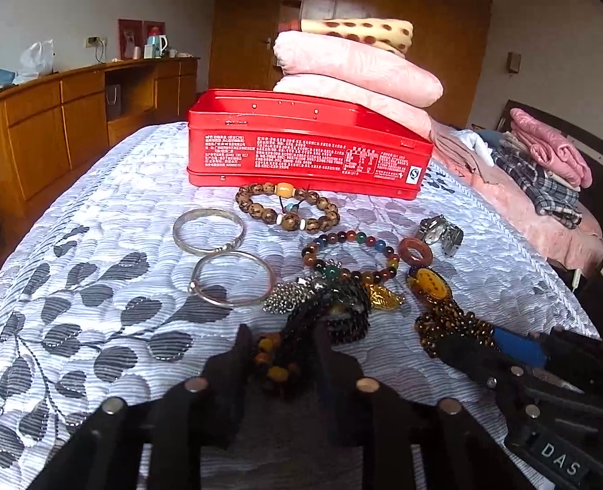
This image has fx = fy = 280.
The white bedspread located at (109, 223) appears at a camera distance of 6.7in.
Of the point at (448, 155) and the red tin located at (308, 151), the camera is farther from the point at (448, 155).
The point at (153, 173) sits 9.8in from the camera.
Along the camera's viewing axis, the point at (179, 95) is 86.1in out.
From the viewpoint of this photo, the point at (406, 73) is 33.1in away.
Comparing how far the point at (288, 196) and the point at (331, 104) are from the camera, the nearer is the point at (288, 196).
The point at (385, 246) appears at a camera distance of 7.7in.
